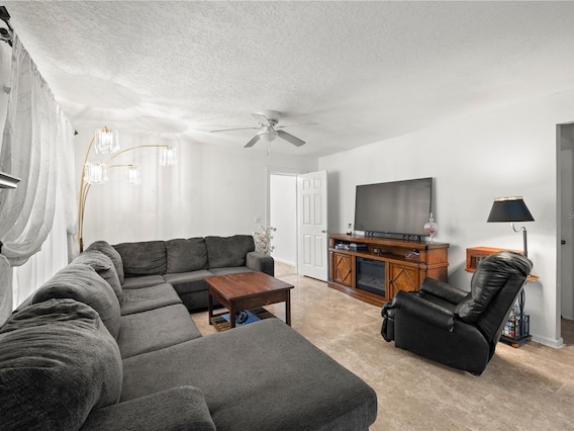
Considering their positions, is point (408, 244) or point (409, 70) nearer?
point (409, 70)

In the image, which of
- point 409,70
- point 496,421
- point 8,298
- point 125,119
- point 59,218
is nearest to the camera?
point 8,298

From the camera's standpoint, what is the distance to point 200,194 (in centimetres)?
459

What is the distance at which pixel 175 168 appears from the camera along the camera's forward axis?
4.36m

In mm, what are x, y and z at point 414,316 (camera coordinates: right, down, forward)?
(1090, 859, 2380)

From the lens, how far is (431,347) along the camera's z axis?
2.33m

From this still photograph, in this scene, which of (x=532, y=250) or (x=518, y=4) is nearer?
(x=518, y=4)

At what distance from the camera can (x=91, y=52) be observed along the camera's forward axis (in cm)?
191

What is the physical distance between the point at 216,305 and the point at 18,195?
8.60 ft

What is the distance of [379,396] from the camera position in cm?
197

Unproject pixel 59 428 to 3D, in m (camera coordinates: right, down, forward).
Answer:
(-0.63, 0.59, 0.74)

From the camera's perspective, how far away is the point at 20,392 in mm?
722

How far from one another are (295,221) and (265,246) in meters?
2.10

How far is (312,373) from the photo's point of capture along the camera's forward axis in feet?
4.54

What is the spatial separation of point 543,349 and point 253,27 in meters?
3.73

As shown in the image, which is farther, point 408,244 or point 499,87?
point 408,244

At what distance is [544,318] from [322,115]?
122 inches

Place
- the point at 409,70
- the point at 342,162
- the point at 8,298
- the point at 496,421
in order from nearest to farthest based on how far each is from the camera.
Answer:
the point at 8,298, the point at 496,421, the point at 409,70, the point at 342,162

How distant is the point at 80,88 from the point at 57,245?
4.92 feet

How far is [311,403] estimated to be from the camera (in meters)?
1.19

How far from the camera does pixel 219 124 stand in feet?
11.7

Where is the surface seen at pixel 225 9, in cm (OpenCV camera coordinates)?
(-35, -116, 155)

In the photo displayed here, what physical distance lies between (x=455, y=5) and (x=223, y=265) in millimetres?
3751
